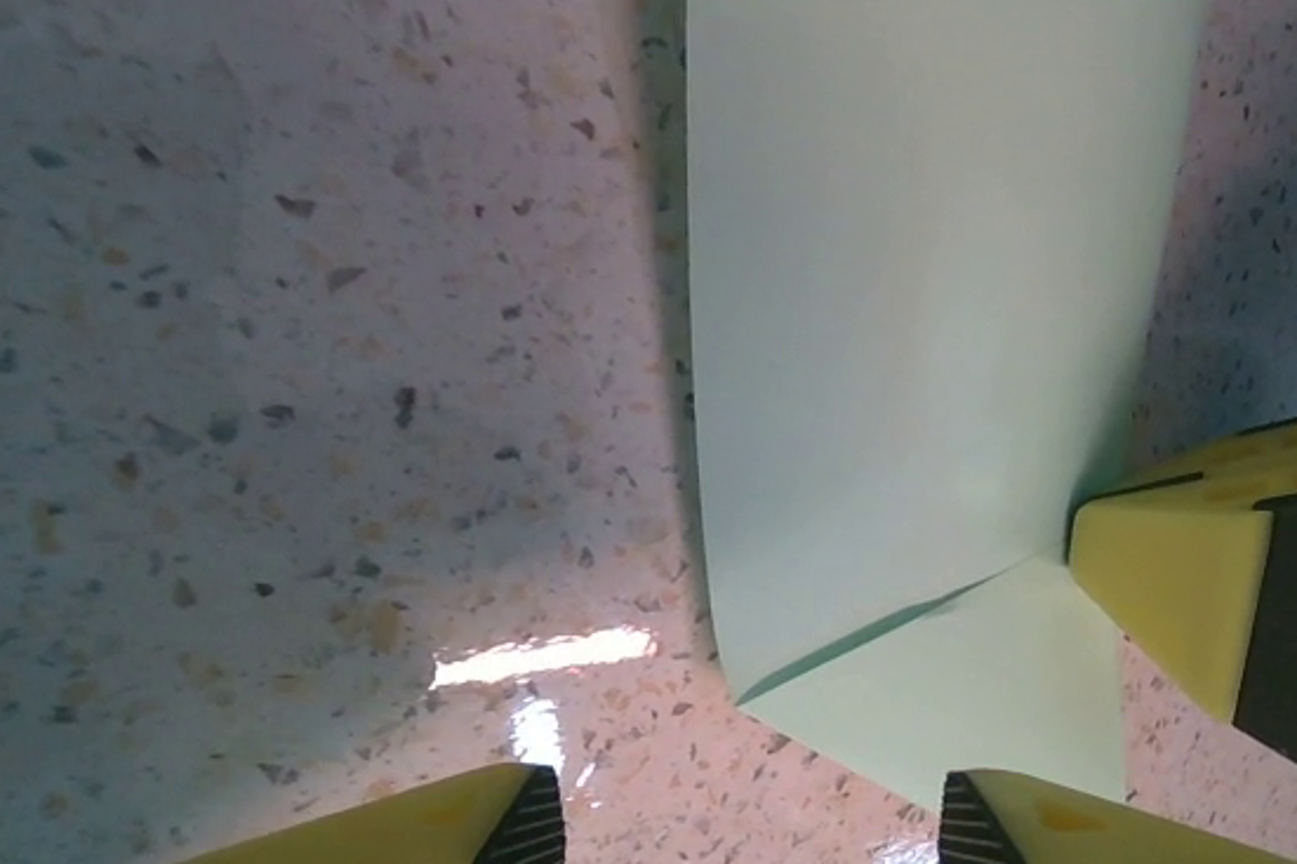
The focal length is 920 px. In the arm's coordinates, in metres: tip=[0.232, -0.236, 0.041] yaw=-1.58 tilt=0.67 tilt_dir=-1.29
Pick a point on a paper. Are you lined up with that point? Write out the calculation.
Paper: pixel (928, 262)
Where the gripper would land, going straight down: (599, 677)
Gap right in the picture ≈ 0.056 m
Gap up in the picture ≈ 0.051 m
Picture right, in the arm's axes = (cos(yaw), sin(yaw)) = (cos(-1.58), sin(-1.58)) = (-0.009, -1.000)
Picture up, in the arm's axes = (-sin(yaw), cos(yaw)) = (1.000, -0.009)
Move = gap right × picture right + gap up × picture up = 0.056 × (-0.009, -1.000) + 0.051 × (1.000, -0.009) = (0.050, -0.056) m
Target = tip + move = (0.232, -0.236) + (0.050, -0.056) = (0.282, -0.292) m
Distance to move = √(0.050² + (-0.056)²) = 0.075 m
Lined up (within 0.02 m)? 0.075 ≥ 0.02, so no
